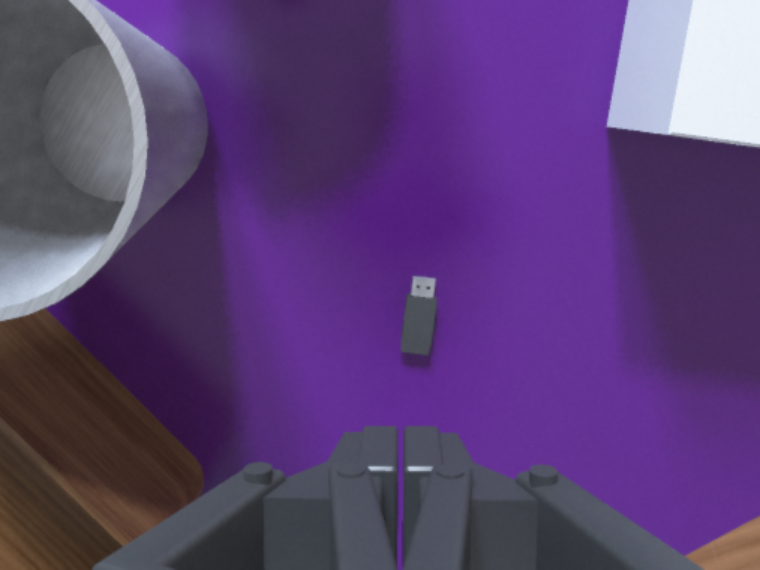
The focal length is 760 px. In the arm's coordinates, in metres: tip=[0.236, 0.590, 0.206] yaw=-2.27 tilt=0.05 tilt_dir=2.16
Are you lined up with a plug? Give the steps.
Plug: pixel (418, 317)
Where the gripper would land: (406, 308)
Gap right in the picture ≈ 0.005 m
Gap up in the picture ≈ -0.003 m
Picture right, in the arm's axes = (cos(yaw), sin(yaw)) = (cos(-2.27), sin(-2.27)) = (-0.644, -0.765)
Picture up, in the arm's axes = (-sin(yaw), cos(yaw)) = (0.765, -0.644)
Move = gap right · picture right + gap up · picture up = 0.005 · (-0.644, -0.765) + (-0.003) · (0.765, -0.644) = (-0.006, -0.002) m
Target = tip + move = (0.236, 0.590) + (-0.006, -0.002) = (0.230, 0.588) m
Distance to move = √((-0.006)² + (-0.002)²) = 0.006 m
Lined up (within 0.02 m)? 0.006 < 0.02, so yes
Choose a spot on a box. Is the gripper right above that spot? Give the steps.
Box: pixel (756, 2)
Where the gripper would land: (406, 308)
Gap right in the picture ≈ 0.089 m
Gap up in the picture ≈ 0.097 m
Picture right, in the arm's axes = (cos(yaw), sin(yaw)) = (cos(-2.27), sin(-2.27)) = (-0.644, -0.765)
Picture up, in the arm's axes = (-sin(yaw), cos(yaw)) = (0.765, -0.644)
Move = gap right · picture right + gap up · picture up = 0.089 · (-0.644, -0.765) + 0.097 · (0.765, -0.644) = (0.017, -0.131) m
Target = tip + move = (0.236, 0.590) + (0.017, -0.131) = (0.253, 0.459) m
Distance to move = √(0.017² + (-0.131)²) = 0.132 m
Lined up (within 0.02 m)? 0.132 ≥ 0.02, so no
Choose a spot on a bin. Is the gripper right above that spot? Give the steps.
Bin: pixel (59, 428)
Where the gripper would land: (406, 308)
Gap right in the picture ≈ -0.107 m
Gap up in the picture ≈ -0.028 m
Picture right, in the arm's axes = (cos(yaw), sin(yaw)) = (cos(-2.27), sin(-2.27)) = (-0.644, -0.765)
Picture up, in the arm's axes = (-sin(yaw), cos(yaw)) = (0.765, -0.644)
Move = gap right · picture right + gap up · picture up = -0.107 · (-0.644, -0.765) + (-0.028) · (0.765, -0.644) = (0.047, 0.100) m
Target = tip + move = (0.236, 0.590) + (0.047, 0.100) = (0.283, 0.690) m
Distance to move = √(0.047² + 0.100²) = 0.110 m
Lined up (within 0.02 m)? 0.110 ≥ 0.02, so no
